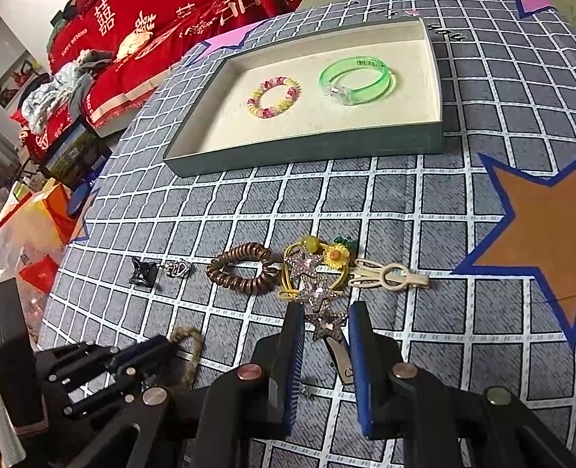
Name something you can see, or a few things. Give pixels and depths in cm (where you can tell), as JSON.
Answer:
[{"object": "pink star hair clip", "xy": [315, 292]}, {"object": "beige clip", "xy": [394, 279], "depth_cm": 19.3}, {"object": "green bangle", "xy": [358, 81]}, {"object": "bracelet", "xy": [188, 335]}, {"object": "yellow flower hair tie", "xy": [328, 256]}, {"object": "green-walled tray", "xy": [312, 152], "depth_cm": 26.3}]

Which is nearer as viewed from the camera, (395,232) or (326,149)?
(395,232)

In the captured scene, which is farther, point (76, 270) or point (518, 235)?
point (76, 270)

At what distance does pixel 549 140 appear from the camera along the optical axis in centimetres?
18.7

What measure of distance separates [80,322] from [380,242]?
1.189 ft

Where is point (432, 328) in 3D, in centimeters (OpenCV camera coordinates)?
(8.7, 5.9, 17.1)

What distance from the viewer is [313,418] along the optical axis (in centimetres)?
17.4

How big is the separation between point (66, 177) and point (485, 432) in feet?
3.01

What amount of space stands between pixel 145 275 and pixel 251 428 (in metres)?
0.26

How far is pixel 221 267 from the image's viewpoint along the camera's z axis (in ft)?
0.83

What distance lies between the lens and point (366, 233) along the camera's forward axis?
22.1 centimetres

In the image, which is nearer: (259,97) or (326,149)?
(326,149)

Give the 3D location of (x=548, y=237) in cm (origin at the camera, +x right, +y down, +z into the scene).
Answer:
(17.7, 0.3, 15.9)

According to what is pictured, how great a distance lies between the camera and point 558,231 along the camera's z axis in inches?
6.17

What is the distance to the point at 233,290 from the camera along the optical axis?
0.766 ft

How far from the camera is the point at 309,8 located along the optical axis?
493 millimetres

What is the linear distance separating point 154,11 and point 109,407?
2011 mm

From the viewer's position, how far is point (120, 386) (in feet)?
0.59
